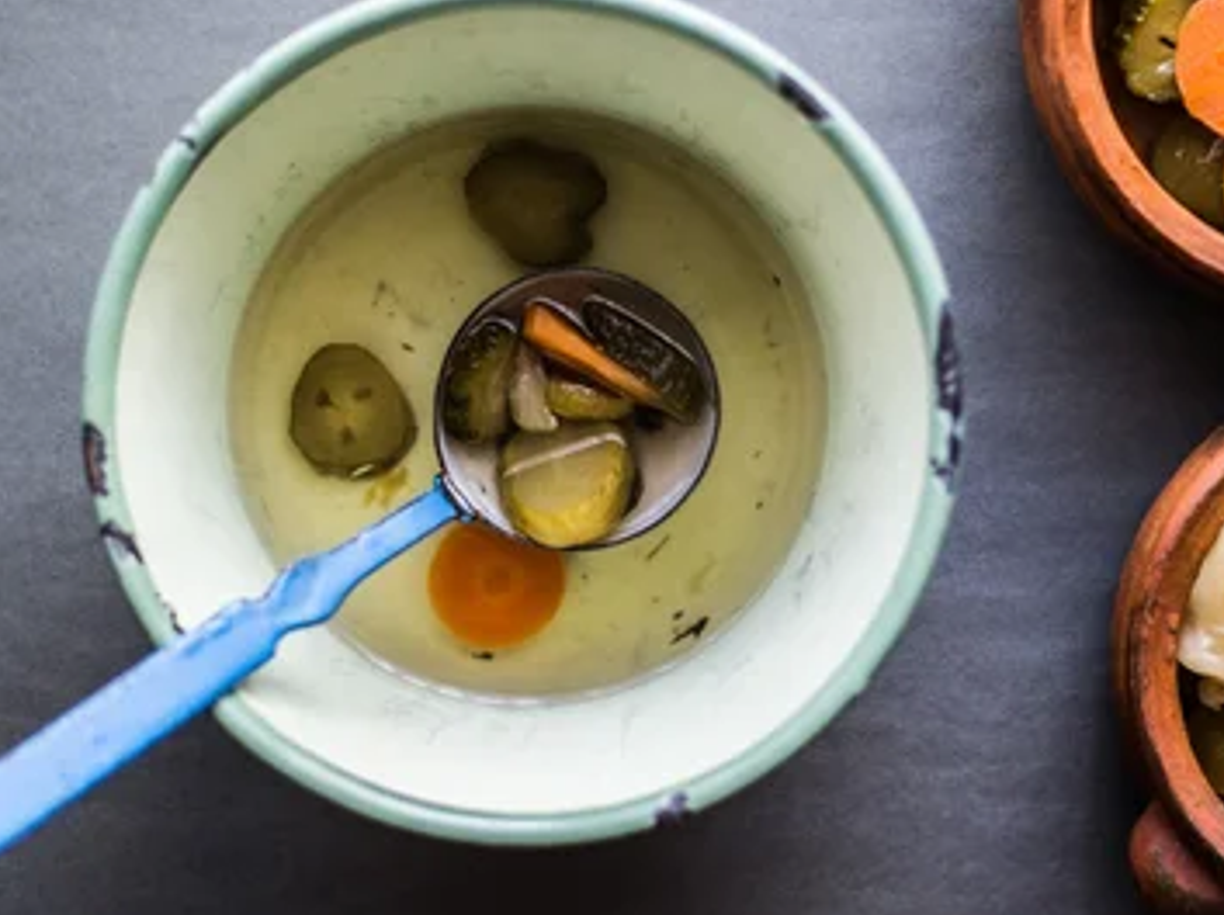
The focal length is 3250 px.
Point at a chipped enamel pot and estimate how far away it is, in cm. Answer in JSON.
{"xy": [407, 98], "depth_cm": 72.4}
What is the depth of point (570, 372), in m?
0.749
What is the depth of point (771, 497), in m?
0.757
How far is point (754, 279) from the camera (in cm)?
76.3
